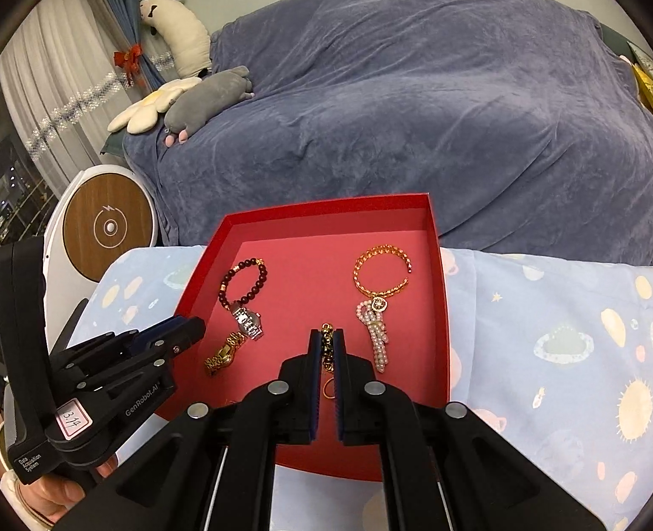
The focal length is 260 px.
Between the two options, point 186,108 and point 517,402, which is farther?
point 186,108

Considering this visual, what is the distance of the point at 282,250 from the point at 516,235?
61.1 cm

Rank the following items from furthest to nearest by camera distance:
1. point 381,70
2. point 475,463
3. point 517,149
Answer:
point 381,70
point 517,149
point 475,463

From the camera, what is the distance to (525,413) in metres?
0.13

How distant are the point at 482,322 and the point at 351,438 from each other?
17.3 centimetres

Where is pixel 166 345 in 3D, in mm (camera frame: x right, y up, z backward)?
(-100, -49, -136)

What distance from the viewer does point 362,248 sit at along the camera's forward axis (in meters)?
0.28

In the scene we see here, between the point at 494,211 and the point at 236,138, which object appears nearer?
the point at 494,211

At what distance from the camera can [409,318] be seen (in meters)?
0.21

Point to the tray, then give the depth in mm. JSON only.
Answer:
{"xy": [326, 205], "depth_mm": 269}

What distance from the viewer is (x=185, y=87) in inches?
32.51

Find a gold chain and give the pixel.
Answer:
(326, 332)

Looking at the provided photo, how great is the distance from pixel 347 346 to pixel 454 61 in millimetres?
953

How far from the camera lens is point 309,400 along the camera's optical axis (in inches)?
3.09

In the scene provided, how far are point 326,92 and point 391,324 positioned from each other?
810mm

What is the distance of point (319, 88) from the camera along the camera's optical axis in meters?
0.78

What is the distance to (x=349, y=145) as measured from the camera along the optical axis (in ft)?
2.03

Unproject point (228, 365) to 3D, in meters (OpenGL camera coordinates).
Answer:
(-0.094, -0.096, -0.226)

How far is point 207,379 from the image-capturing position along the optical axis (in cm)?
22.1
